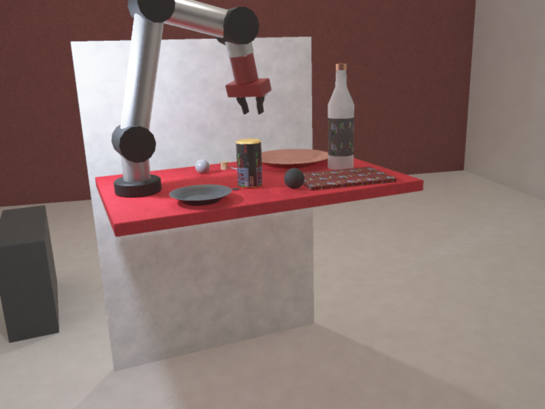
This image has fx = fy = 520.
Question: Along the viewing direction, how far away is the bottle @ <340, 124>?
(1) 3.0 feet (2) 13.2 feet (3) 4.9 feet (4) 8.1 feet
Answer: 3

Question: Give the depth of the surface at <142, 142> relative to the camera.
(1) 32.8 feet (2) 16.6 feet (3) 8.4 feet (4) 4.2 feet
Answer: 4

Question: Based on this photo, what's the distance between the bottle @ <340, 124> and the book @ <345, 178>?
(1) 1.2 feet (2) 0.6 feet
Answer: 2

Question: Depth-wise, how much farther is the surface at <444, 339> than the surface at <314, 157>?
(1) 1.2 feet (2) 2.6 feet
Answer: 1

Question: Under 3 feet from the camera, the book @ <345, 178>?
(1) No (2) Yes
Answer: 1

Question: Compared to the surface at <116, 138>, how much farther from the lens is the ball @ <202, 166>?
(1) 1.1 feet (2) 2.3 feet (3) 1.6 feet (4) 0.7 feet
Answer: 4

